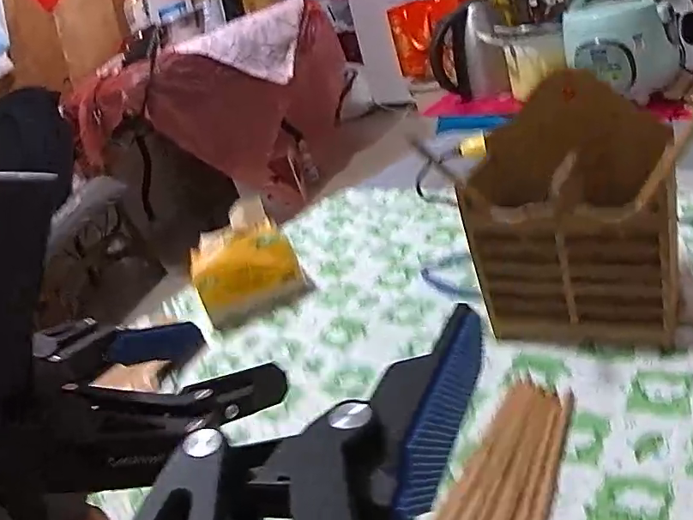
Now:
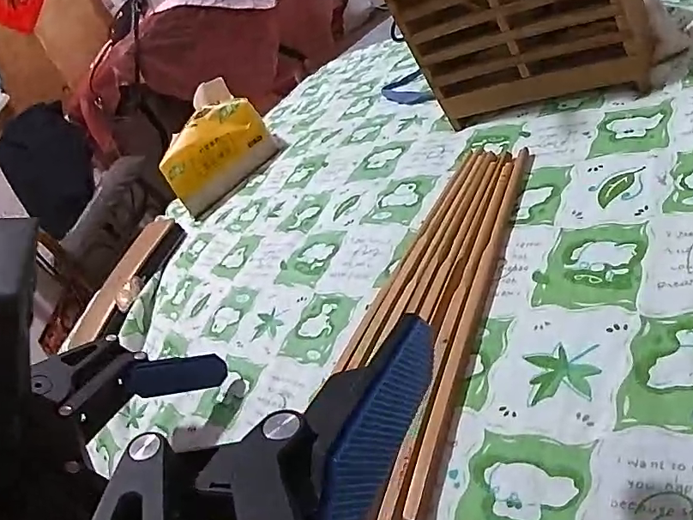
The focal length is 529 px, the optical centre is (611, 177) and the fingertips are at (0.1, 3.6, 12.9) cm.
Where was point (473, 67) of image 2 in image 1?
[529, 302]
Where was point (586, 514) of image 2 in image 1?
out of view
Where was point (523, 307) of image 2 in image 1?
out of view
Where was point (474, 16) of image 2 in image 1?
[544, 267]
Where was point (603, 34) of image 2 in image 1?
[647, 307]
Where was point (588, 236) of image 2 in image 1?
[627, 483]
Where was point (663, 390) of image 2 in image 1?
out of view
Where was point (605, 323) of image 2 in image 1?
out of view
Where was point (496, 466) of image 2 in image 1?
out of view
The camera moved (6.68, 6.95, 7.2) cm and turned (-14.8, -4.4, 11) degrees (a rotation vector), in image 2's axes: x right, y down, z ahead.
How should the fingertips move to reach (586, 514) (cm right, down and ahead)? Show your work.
Same point in image 1: out of view, so can't triangulate
Depth by eye: about 12.9 cm
Right of the camera: about -0.7 cm
Down from the camera: about 9.6 cm
From the fingertips = (right, down, depth) - fingertips = (-0.7, 9.6, 12.9) - (0.1, 3.6, 12.9) = (-0.8, 6.0, 0.0) cm
Between the fingers? no
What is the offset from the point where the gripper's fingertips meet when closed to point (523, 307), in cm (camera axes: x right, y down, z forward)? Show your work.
Same point in image 1: out of view, so can't triangulate
Depth by eye: about 20.4 cm
Right of the camera: about -3.5 cm
Down from the camera: about 5.2 cm
From the fingertips = (right, down, depth) - fingertips = (-3.5, 5.2, 20.4) - (0.1, 3.6, 12.9) = (-3.6, 1.6, 7.5) cm
Between the fingers? no
